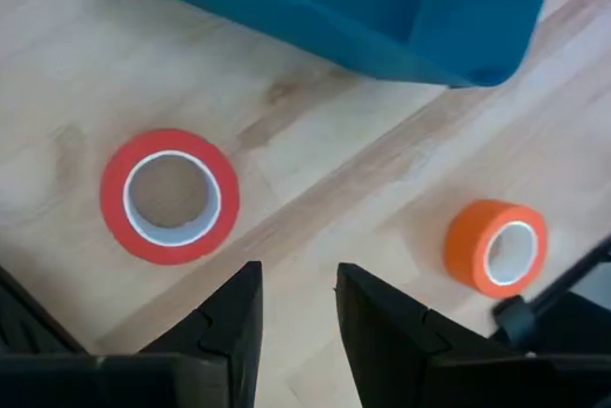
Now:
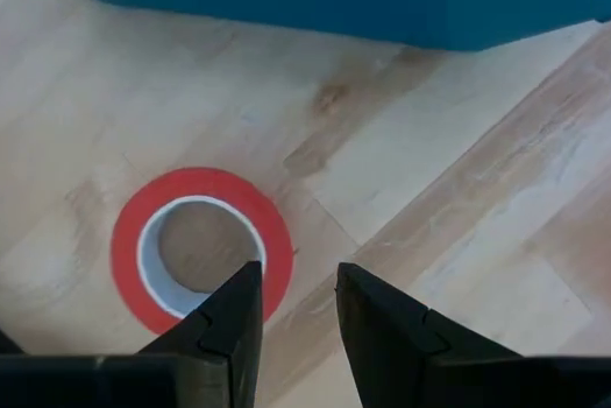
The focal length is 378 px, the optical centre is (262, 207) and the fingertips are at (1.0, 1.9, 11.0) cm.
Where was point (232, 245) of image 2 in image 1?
[190, 193]
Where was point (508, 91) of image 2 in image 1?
[396, 112]
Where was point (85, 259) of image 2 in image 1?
[64, 188]
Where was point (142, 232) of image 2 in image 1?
[129, 174]
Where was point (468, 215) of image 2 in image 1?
[356, 194]
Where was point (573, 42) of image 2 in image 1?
[434, 90]
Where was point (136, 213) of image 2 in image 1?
[125, 158]
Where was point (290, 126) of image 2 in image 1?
[246, 109]
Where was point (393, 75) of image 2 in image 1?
[324, 84]
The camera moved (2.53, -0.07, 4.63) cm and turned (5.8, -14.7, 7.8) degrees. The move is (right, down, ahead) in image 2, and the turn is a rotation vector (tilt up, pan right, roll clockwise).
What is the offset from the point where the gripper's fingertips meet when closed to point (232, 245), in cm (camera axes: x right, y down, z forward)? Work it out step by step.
Same point in image 1: (190, 193)
Lens distortion: small
With the camera's turn undone = (190, 193) rotated by (-5.8, 14.7, -7.8) degrees = (289, 235)
Disparity in x = 289 - 232 = 57 px
Pixels from centre = 289 - 262 = 27 px
Depth = (focal length · move right - pixels from centre · move ahead) / disparity = (378 · 2.53 - 27 · 4.63) / 57 = (956.34 - 125.01) / 57 = 831.33 / 57 = 14.6 cm
Right of the camera = (x - centre x) · depth / focal length = (232 - 262) · 14.6 / 378 = -1.2 cm
Down from the camera = (y - centre y) · depth / focal length = (245 - 207) · 14.6 / 378 = 1.5 cm
Offset = (right, down, depth) - fingertips = (-1.2, 1.5, 14.6) - (1.0, 1.9, 11.0) = (-2.2, -0.4, 3.6) cm
Would closing now pinch that exact spot? no
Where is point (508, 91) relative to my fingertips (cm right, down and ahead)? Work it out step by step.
Same point in image 1: (396, 112)
Lens distortion: small
With the camera's turn undone = (396, 112) rotated by (-5.8, 14.7, -7.8) degrees = (500, 116)
Disparity in y = 116 - 91 = 25 px
Pixels from centre = 116 - 207 = -91 px
Depth = (focal length · move down - pixels from centre · move ahead) / disparity = (378 · (-0.07) - (-91) · 4.63) / 25 = (-26.46 - (-421.33)) / 25 = 394.87 / 25 = 15.8 cm
Right of the camera = (x - centre x) · depth / focal length = (508 - 262) · 15.8 / 378 = 10.3 cm
Down from the camera = (y - centre y) · depth / focal length = (91 - 207) · 15.8 / 378 = -4.8 cm
Offset = (right, down, depth) - fingertips = (10.3, -4.8, 15.8) - (1.0, 1.9, 11.0) = (9.3, -6.7, 4.8) cm
Would closing now pinch that exact spot? no
